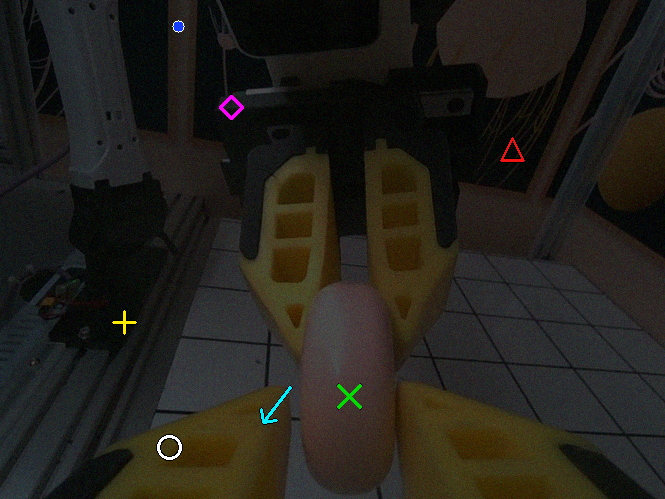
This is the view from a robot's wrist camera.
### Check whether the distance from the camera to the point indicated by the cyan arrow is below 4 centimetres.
No.

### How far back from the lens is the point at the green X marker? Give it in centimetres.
8.0

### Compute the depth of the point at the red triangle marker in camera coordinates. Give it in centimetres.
78.7

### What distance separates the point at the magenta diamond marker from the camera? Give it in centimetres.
14.3

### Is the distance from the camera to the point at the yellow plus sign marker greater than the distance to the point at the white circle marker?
Yes.

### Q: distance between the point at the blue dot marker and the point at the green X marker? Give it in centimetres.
71.9

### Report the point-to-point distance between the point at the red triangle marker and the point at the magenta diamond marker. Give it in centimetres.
76.5

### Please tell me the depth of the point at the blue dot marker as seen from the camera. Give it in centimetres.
63.7

